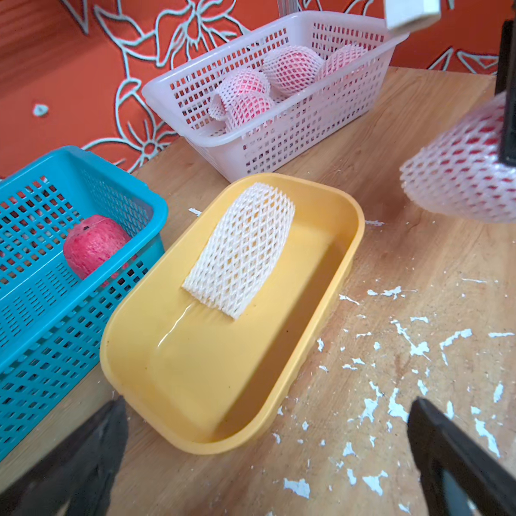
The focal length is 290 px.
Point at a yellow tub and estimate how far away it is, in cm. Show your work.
Location: (201, 370)
Opposite edges: (158, 430), (295, 178)
Size in pixels = √((295 − 158)² + (430 − 178)²) = 287 px
True size ≈ 24.4 cm
Depth = focal length × true size ÷ size in pixels = 290 × 24.4 ÷ 287 = 24.7 cm
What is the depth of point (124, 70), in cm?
48.9
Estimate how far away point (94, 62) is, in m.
0.454
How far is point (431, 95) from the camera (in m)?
0.479
